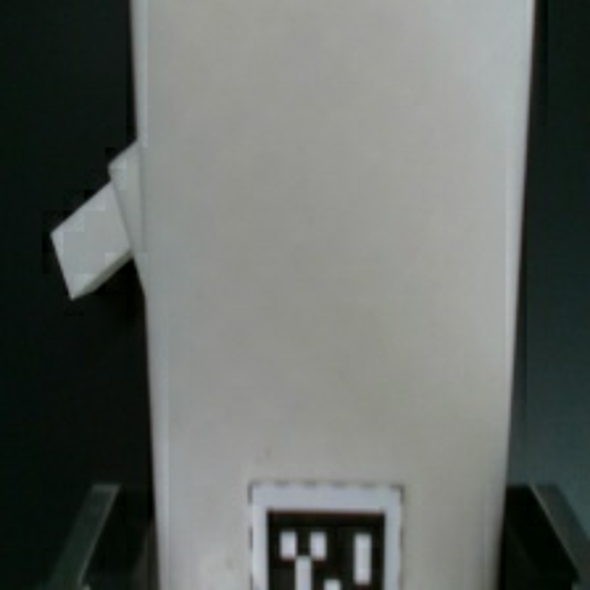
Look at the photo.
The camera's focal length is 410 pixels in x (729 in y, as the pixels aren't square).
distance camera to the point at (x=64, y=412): 0.24m
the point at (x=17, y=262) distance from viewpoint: 0.23m
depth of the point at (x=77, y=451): 0.24m
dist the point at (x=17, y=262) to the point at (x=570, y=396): 0.33m
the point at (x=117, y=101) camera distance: 0.23m
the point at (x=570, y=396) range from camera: 0.26m
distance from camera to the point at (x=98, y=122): 0.23m
